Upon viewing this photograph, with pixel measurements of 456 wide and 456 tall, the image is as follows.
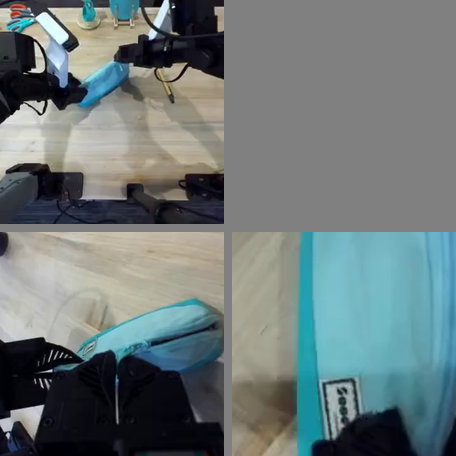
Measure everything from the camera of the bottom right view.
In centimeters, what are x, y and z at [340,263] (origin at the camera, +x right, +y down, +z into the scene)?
(-0.2, -3.6, 21.0)

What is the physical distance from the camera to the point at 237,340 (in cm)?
26.8

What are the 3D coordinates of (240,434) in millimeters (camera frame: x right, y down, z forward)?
(-60, 52, 257)

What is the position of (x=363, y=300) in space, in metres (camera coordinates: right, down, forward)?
(0.008, -0.018, 0.200)

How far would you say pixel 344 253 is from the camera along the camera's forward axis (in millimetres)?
209

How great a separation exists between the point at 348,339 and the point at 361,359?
11 mm

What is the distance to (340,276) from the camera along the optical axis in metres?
0.209

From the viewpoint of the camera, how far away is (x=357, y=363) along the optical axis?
0.200 metres

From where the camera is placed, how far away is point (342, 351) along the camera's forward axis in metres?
0.205

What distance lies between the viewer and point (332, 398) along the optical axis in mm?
206

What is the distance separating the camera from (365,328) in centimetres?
19.9

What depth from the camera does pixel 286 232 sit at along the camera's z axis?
0.284 meters

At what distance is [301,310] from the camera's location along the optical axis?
0.878ft
